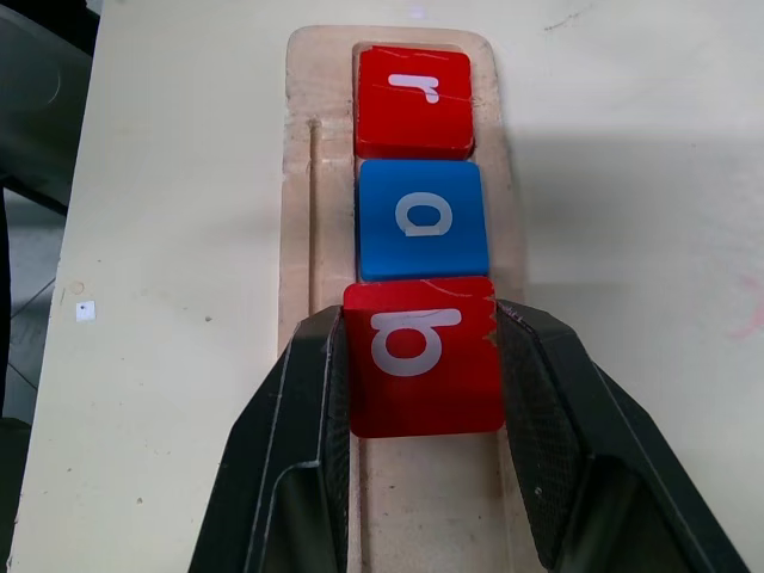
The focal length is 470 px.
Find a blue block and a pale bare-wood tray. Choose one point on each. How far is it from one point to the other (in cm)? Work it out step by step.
Blue block: pixel (410, 239), depth ≈ 12.0 cm
Pale bare-wood tray: pixel (436, 501), depth ≈ 11.2 cm
Gap in the image plane ≈ 6.4 cm
Depth gap = 12.0 - 11.2 = 0.8 cm
Total distance = √(gap in the image plane² + depth gap²) = √(6.4² + 0.8²) = 6.4 cm
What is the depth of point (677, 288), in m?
0.14
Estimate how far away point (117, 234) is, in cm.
13.9
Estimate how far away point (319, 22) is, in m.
0.16
